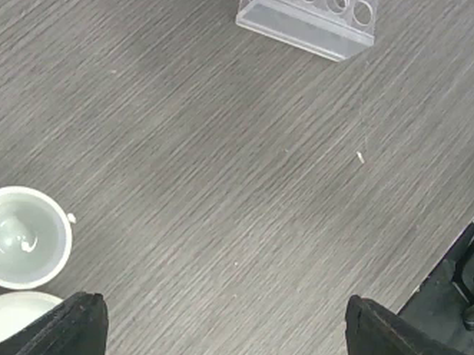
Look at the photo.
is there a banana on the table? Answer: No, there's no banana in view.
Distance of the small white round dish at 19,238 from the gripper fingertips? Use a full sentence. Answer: Measured from the fingertips, the small white round dish at 19,238 is 14.8 centimetres away.
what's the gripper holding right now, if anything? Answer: The gripper isn't holding anything; its fingers are open and empty.
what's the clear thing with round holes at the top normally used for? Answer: It looks like a rack or holder, normally used for keeping small items upright in its holes.
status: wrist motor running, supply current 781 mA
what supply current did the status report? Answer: The status reported a supply current of 781 mA.
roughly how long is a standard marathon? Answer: A marathon is about 42.2 km long.
